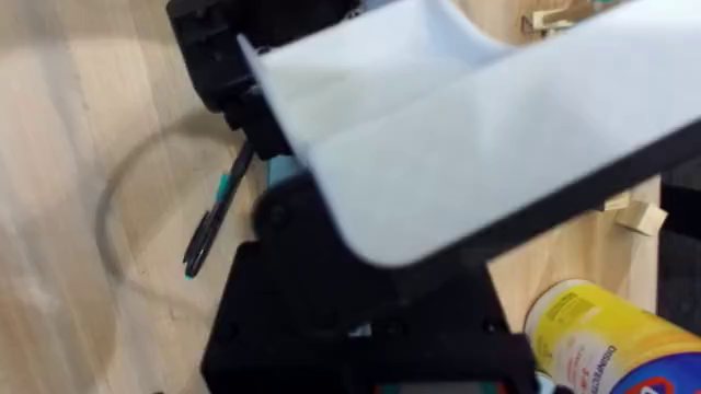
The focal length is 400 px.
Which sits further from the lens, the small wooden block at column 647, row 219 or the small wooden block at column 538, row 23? The small wooden block at column 647, row 219.
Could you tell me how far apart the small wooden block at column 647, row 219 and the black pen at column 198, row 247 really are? About 44.5 centimetres.
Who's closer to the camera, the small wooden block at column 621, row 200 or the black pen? The black pen.
